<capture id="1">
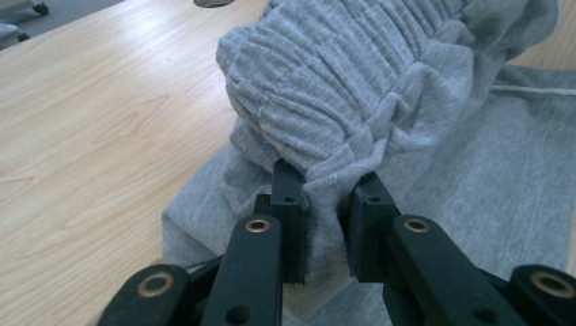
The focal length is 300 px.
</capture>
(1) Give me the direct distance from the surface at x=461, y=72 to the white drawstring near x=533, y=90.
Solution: approximately 119 millimetres
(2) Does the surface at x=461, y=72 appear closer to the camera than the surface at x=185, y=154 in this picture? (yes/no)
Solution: yes
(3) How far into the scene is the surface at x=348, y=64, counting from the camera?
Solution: approximately 93 millimetres
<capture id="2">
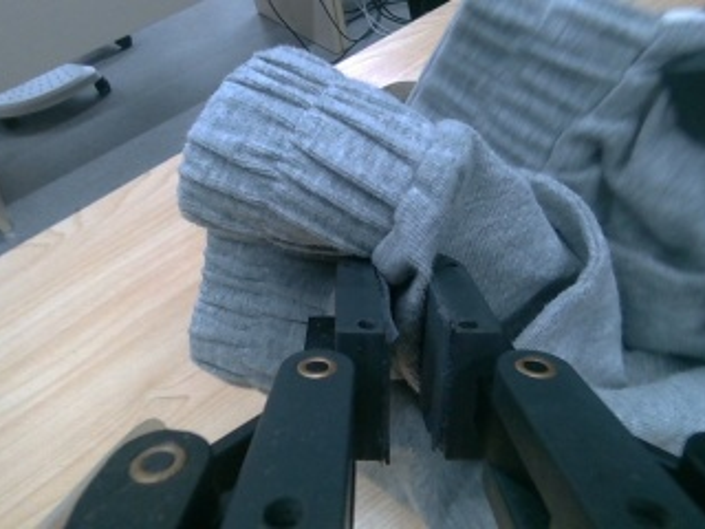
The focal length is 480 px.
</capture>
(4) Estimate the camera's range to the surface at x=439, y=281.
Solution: approximately 91 millimetres
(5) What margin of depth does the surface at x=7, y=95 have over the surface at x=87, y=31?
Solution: approximately 410 millimetres
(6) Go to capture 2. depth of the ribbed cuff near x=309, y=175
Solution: approximately 93 millimetres
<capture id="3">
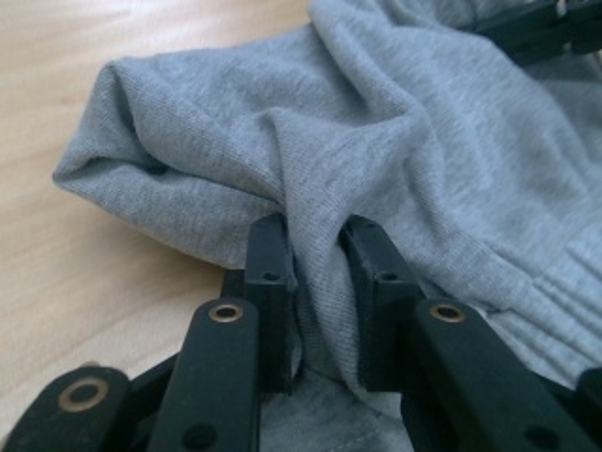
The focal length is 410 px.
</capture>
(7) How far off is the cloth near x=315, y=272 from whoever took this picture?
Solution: approximately 91 millimetres
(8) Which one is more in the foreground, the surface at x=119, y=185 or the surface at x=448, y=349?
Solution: the surface at x=448, y=349
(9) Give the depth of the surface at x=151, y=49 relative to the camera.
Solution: approximately 189 millimetres
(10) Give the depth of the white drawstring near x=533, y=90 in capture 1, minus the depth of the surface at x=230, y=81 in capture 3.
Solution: 52 millimetres
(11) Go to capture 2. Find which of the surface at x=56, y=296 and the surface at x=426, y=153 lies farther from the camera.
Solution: the surface at x=56, y=296
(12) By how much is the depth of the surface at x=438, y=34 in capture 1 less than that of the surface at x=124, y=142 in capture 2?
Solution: 1367 millimetres
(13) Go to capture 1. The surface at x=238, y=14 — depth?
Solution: approximately 301 millimetres
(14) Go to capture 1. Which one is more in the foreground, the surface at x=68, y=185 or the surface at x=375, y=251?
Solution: the surface at x=375, y=251
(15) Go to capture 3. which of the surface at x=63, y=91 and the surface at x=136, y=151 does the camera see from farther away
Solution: the surface at x=63, y=91
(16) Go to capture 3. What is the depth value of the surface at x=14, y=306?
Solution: approximately 113 millimetres
